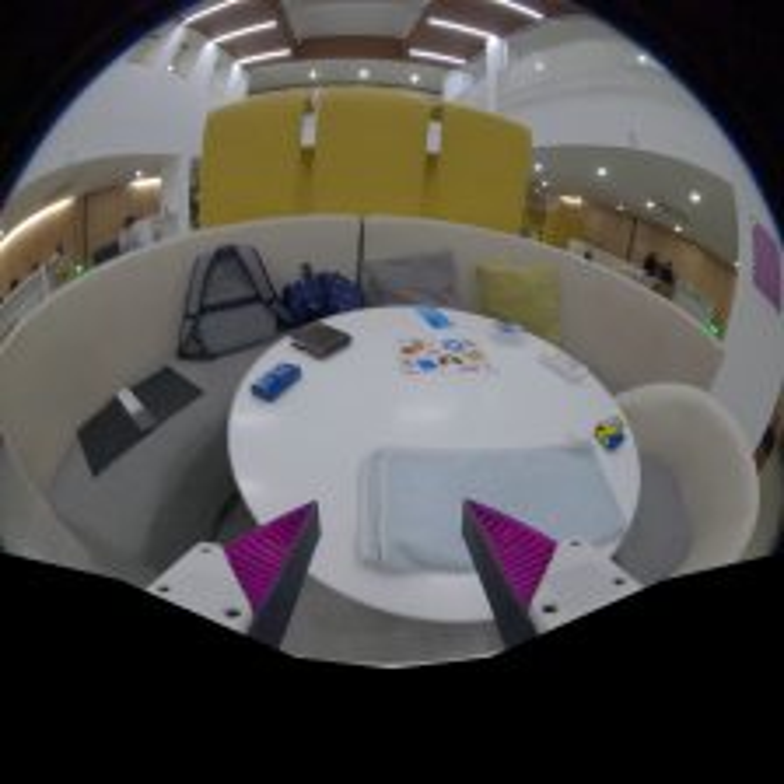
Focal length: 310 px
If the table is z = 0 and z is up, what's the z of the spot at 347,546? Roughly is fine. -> 0 millimeters
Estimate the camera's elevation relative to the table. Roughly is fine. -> 336 millimeters
